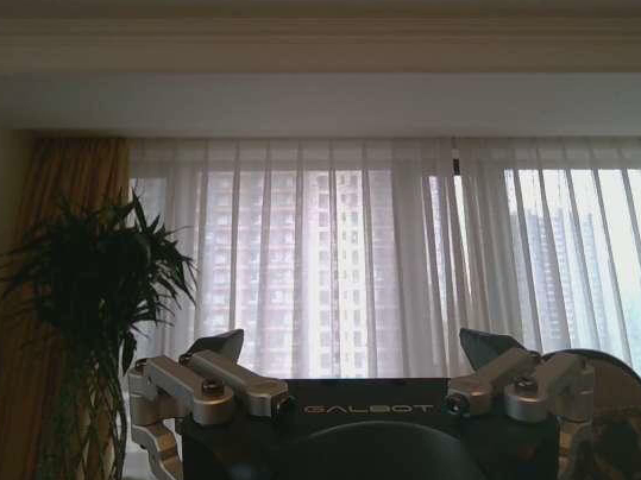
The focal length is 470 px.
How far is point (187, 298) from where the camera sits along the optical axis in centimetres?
260.4

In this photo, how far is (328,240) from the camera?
8.865 feet

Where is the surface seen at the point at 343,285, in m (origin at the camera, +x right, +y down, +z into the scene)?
(0.128, 0.256, 2.640)

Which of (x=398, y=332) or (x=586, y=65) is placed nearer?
(x=586, y=65)

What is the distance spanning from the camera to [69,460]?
6.186ft

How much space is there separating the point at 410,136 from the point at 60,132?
6.434ft

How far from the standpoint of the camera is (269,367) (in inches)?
97.79

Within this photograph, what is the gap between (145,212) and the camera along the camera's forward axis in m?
2.72

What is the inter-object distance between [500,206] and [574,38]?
40.99 inches

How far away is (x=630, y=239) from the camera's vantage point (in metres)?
2.74

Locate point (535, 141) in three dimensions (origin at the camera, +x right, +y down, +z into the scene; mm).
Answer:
(1353, -618, 2897)

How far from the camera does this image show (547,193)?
281.2cm

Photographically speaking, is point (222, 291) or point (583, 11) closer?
point (583, 11)

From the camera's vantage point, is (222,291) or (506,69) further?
(222,291)

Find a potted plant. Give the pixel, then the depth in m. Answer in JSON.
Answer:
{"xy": [95, 285], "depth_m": 1.811}

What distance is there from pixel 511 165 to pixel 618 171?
2.194 ft

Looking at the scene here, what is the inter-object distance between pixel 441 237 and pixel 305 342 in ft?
3.26

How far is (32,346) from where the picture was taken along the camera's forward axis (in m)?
2.38

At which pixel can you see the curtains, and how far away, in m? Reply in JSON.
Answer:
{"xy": [422, 261], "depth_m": 2.687}
